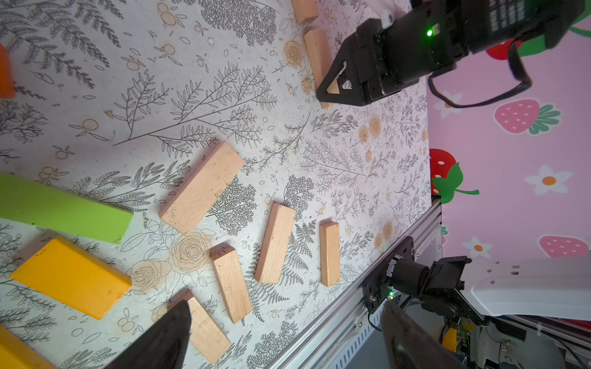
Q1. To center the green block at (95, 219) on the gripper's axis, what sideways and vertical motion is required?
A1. I'd say 14.2 centimeters to the left and 0.2 centimeters up.

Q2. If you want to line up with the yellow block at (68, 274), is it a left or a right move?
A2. Going by the photo, left.

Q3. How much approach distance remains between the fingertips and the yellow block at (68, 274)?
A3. That'd be 4.2 centimeters.

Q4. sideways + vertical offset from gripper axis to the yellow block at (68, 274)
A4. Aligning the claw with the yellow block at (68, 274) in the tool frame takes 15.4 centimeters to the left and 2.6 centimeters down.

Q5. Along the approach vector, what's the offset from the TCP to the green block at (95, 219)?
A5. Estimated 6.5 centimeters.

